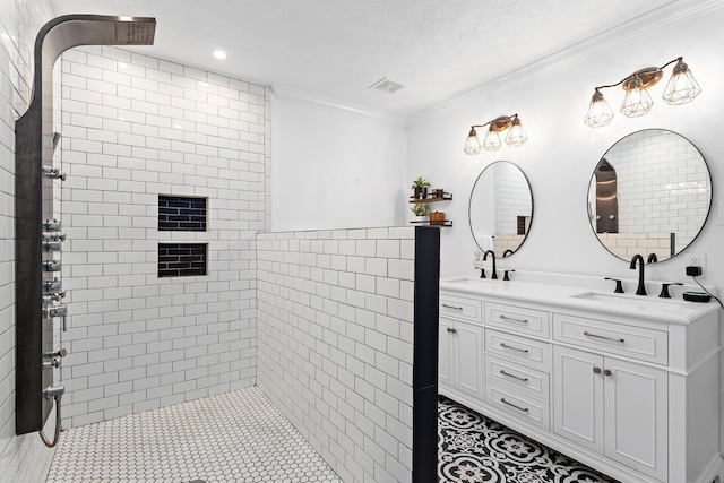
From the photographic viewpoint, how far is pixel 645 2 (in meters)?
2.15

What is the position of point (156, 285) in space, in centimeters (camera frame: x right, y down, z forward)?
(-161, 35, 282)

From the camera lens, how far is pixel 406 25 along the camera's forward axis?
7.93 feet

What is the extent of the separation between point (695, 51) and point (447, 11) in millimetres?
1475

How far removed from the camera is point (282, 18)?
7.72ft

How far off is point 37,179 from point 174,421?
1970 millimetres

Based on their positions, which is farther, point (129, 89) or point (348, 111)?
point (348, 111)

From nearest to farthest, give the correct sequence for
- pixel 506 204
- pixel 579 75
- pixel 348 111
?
pixel 579 75 < pixel 506 204 < pixel 348 111

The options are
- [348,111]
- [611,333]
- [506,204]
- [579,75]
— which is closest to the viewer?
[611,333]

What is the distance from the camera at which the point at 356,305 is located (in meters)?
1.83

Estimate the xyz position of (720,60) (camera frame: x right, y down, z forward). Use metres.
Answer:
(2.03, -1.03, 2.04)

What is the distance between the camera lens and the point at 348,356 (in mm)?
1895

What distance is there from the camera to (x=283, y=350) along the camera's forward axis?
2727 mm

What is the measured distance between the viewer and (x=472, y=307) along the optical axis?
2.64m

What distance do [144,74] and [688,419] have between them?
4.00 m

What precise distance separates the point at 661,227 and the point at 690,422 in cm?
114

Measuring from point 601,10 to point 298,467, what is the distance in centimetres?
331

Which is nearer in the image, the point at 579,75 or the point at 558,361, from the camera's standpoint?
the point at 558,361

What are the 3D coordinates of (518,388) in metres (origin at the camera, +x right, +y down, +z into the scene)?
(1.02, 0.96, 2.34)

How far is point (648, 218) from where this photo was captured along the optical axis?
231cm

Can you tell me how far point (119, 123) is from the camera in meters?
2.67

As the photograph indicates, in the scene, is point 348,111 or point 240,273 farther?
point 348,111

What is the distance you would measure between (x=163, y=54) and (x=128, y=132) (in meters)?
0.68
